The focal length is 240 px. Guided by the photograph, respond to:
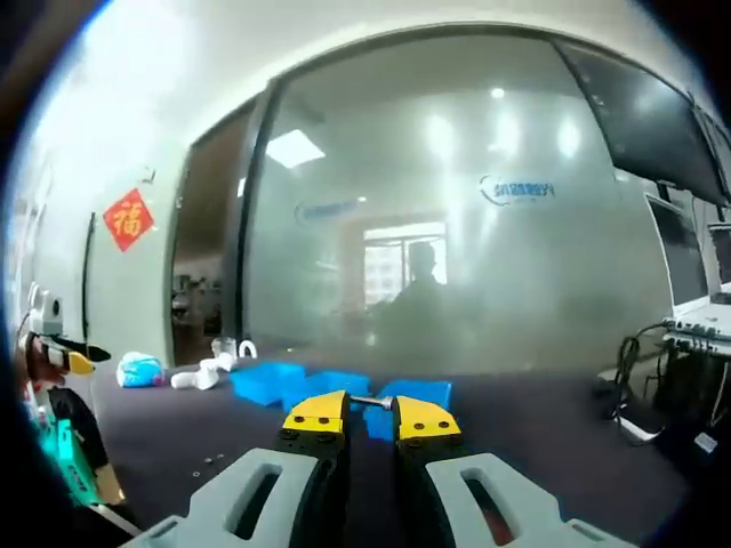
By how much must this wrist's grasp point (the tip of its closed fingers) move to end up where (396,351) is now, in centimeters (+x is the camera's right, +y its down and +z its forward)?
(4.7, 15.0, 56.2)

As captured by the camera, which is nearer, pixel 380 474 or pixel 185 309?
pixel 380 474

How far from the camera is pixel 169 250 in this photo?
4.102 feet

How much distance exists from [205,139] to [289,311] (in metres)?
1.602

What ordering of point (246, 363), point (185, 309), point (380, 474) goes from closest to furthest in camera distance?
point (380, 474) < point (246, 363) < point (185, 309)

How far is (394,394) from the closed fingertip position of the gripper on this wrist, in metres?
0.345

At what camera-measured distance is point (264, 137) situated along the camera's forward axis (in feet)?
3.152

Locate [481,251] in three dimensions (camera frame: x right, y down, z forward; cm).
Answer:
(28.5, -8.1, 61.6)

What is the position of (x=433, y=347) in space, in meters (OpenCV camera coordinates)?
(0.159, 0.188, 0.652)

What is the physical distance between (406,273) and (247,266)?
2.243 ft

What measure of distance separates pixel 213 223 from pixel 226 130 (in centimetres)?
69.5

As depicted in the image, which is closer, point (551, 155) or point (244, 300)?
point (551, 155)

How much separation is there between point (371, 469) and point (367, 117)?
3.286ft

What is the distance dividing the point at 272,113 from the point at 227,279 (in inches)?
34.88

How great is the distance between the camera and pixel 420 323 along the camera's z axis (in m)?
0.669

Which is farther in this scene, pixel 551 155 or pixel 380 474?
pixel 551 155

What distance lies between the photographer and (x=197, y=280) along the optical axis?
1.166m

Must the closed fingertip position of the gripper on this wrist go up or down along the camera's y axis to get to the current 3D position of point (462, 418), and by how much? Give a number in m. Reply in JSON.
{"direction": "down", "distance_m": 0.186}

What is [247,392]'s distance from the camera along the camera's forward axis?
43.1 cm

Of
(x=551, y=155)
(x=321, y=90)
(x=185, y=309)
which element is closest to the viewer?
(x=551, y=155)

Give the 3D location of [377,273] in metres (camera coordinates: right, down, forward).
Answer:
(0.001, -0.023, 0.720)

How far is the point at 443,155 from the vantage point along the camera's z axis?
657mm

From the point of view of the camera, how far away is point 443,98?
0.655 meters

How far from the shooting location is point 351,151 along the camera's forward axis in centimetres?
77.3

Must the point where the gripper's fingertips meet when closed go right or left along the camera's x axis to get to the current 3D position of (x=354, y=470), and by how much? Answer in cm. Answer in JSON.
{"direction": "left", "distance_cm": 3.9}

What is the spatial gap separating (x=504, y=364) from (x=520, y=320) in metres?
0.132

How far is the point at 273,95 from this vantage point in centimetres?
97.5
